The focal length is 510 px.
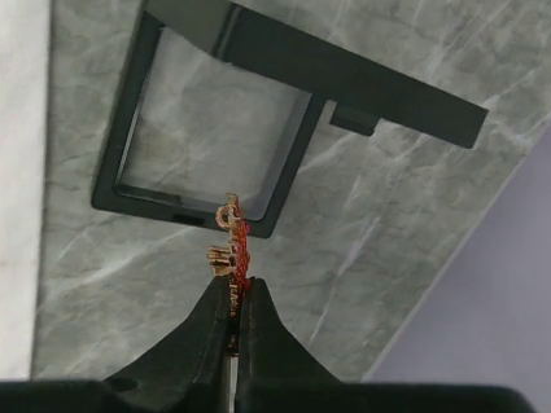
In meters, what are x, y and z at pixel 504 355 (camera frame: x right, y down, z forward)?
(0.123, 0.080, 0.274)

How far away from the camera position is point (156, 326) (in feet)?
0.678

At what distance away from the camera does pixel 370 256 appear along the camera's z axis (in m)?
0.238

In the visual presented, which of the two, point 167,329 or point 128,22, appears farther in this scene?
point 167,329

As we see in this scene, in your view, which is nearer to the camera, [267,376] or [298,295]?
[267,376]

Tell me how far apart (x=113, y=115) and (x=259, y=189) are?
6.3 centimetres

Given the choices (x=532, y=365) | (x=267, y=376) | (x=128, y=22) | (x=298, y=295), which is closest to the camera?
(x=267, y=376)

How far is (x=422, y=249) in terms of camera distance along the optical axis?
0.250 meters

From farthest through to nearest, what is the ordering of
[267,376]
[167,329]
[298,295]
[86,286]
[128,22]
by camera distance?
[298,295] > [167,329] > [86,286] > [128,22] > [267,376]

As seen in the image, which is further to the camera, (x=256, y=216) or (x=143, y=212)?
(x=256, y=216)

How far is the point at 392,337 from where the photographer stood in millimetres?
271

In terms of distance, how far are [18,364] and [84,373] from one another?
26 millimetres

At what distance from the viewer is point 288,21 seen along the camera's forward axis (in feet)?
0.573

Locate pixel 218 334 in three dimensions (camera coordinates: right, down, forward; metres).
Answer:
(-0.011, 0.025, 0.097)

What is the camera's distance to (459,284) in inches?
12.06

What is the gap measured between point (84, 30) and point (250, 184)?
79 mm

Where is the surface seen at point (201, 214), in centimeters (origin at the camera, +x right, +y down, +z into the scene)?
(-2.7, 0.3, 18.3)

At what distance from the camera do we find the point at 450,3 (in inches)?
7.78

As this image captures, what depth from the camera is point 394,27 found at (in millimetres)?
192

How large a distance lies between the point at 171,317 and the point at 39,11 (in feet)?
0.404

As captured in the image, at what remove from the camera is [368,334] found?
10.34 inches

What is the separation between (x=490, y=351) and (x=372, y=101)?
0.732ft

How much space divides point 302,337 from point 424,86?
0.530ft
